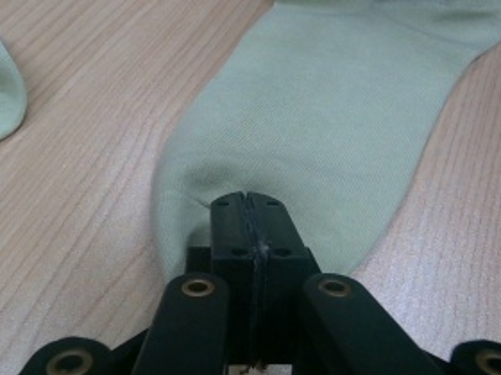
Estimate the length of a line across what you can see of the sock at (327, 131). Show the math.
Physical size ≈ 7.8 cm
Endpoints: (224, 67), (408, 181)
Apparent size = √((408 - 224)² + (181 - 67)²) = 216 px
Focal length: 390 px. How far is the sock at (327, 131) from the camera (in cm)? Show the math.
Distance from the camera = focal length × physical size / apparent size = 390 × 7.8 / 216 = 14.1 cm
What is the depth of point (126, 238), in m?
0.12
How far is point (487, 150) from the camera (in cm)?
13.1
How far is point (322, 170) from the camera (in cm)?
12.5
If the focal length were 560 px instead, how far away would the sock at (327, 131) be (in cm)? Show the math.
Distance from the camera = focal length × physical size / apparent size = 560 × 7.8 / 216 = 20.2 cm
